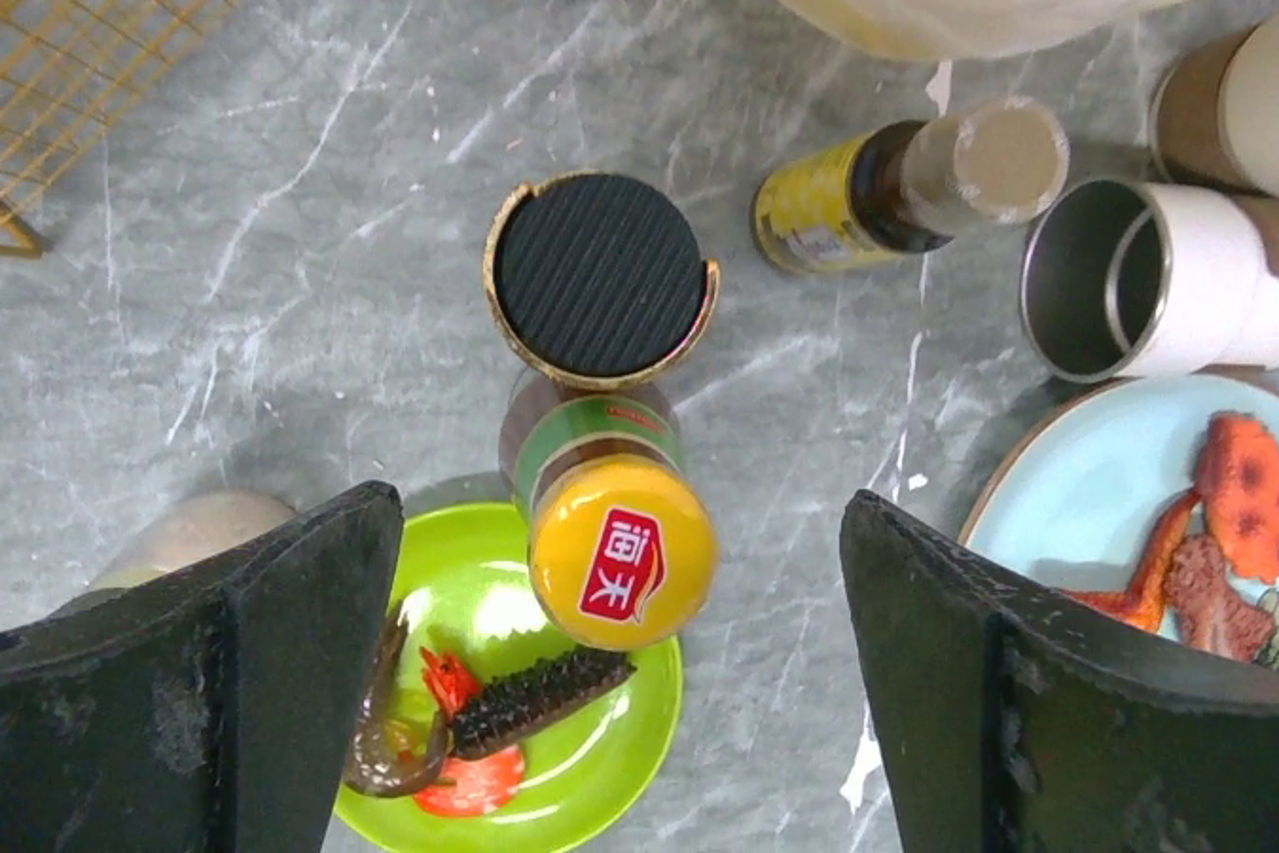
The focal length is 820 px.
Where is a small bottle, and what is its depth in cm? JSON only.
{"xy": [866, 203], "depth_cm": 22.3}
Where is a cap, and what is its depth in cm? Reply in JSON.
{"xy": [620, 529], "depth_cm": 13.8}
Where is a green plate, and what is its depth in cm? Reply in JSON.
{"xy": [594, 759], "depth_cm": 33.8}
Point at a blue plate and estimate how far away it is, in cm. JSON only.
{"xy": [1079, 493], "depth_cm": 34.8}
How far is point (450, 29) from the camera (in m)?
0.30
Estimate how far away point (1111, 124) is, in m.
0.34
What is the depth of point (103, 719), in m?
0.07
